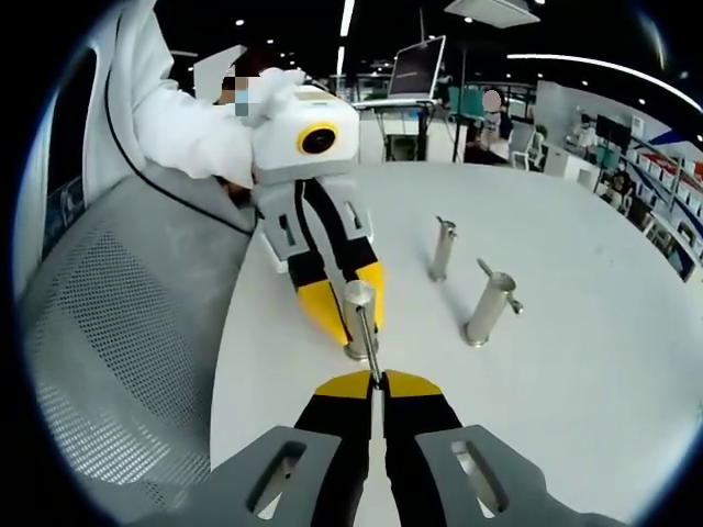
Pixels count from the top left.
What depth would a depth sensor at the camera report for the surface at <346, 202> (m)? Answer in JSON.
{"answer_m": 0.178}

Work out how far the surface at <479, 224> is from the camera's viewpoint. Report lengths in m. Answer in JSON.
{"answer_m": 0.319}

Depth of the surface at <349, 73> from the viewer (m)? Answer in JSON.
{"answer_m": 3.261}

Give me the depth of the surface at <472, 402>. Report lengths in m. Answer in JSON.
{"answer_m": 0.134}

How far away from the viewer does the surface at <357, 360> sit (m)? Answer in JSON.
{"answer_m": 0.166}

